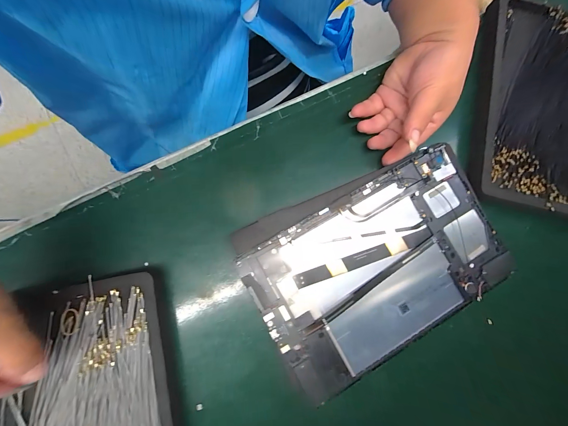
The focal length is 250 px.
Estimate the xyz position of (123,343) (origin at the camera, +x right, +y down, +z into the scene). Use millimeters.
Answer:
(-142, 115, 218)

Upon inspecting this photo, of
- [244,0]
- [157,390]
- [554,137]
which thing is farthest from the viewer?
[554,137]

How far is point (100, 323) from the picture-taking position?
0.726ft

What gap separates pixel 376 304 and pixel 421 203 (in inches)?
4.31

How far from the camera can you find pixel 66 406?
20.8cm

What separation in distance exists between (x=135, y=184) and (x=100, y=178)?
0.920m

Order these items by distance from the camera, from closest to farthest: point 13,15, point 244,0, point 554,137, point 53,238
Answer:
point 13,15 < point 244,0 < point 53,238 < point 554,137

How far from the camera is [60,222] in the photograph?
0.242 metres

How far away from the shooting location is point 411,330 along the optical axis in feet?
0.757

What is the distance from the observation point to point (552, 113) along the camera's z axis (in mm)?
290

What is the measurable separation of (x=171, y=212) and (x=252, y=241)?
94mm

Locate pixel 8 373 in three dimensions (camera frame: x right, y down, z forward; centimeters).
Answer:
(-18.8, 10.9, 16.8)

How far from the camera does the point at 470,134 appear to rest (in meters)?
0.288

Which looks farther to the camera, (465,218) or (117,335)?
(465,218)

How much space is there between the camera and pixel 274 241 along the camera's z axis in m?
0.233

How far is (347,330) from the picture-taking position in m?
0.229

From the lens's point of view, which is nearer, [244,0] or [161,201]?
[244,0]

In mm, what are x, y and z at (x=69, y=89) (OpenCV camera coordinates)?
(-176, -101, 203)

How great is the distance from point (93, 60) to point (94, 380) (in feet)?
0.833

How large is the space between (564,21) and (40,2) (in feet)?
1.647

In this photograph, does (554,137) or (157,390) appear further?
(554,137)

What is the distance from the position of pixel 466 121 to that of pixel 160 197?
362 millimetres

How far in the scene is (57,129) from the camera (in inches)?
38.50
